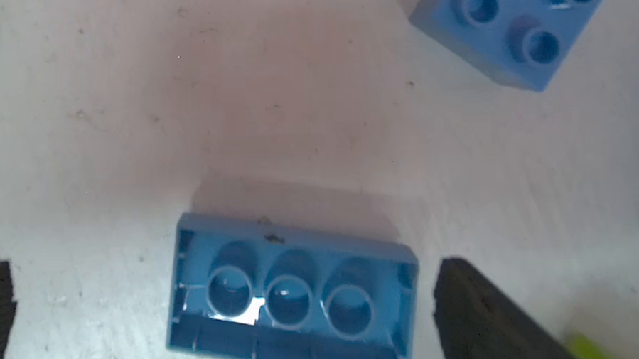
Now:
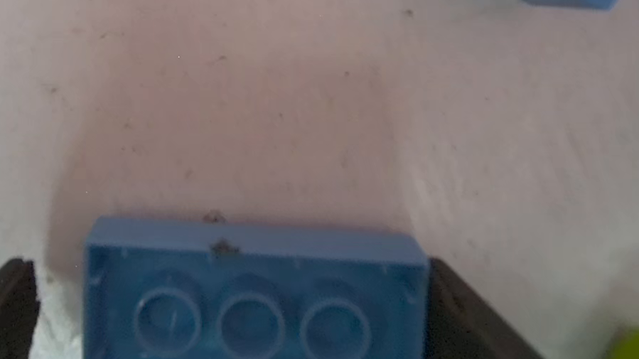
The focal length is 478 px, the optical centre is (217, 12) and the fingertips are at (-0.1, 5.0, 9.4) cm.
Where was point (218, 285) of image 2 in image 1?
[267, 267]
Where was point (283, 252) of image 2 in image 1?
[314, 246]
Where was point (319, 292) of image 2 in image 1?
[338, 280]
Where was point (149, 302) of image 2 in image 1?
[217, 276]
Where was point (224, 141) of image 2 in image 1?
[275, 166]
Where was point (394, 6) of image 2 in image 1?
[400, 78]
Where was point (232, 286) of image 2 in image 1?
[277, 269]
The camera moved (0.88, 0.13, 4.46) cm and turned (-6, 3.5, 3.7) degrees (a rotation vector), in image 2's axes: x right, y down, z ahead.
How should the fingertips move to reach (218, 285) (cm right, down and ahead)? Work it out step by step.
Match in image 1: (267, 267)
Lens distortion: small
With the camera's turn undone = (267, 267) rotated by (6, -3.5, -3.7) degrees = (250, 202)
Shift in y = 202 − 285 = -83 px
Pixels from centre = 202 − 12 = 190 px
Depth = (focal length × move down − pixels from centre × move ahead) / shift = (478 × 0.13 − 190 × 4.46) / (-83) = (62.14 − 847.4) / (-83) = -785.26 / (-83) = 9.5 cm
Right of the camera ≈ 0.0 cm
Down from the camera ≈ 5.1 cm
Offset = (right, down, depth) − fingertips = (0.0, 5.1, 9.5) − (-0.1, 5.0, 9.4) = (0.1, 0.1, 0.1) cm
Between the fingers? yes
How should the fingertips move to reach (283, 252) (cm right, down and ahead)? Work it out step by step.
Match in image 1: (314, 246)
Lens distortion: small
With the camera's turn undone = (314, 246) rotated by (6, -3.5, -3.7) degrees = (293, 179)
Shift in y = 179 − 252 = -73 px
Pixels from centre = 179 − 12 = 167 px
Depth = (focal length × move down − pixels from centre × move ahead) / shift = (478 × 0.13 − 167 × 4.46) / (-73) = (62.14 − 744.82) / (-73) = -682.68 / (-73) = 9.4 cm
Right of the camera ≈ 1.3 cm
Down from the camera ≈ 4.4 cm
Offset = (right, down, depth) − fingertips = (1.3, 4.4, 9.4) − (-0.1, 5.0, 9.4) = (1.4, -0.6, 0.0) cm
Between the fingers? yes
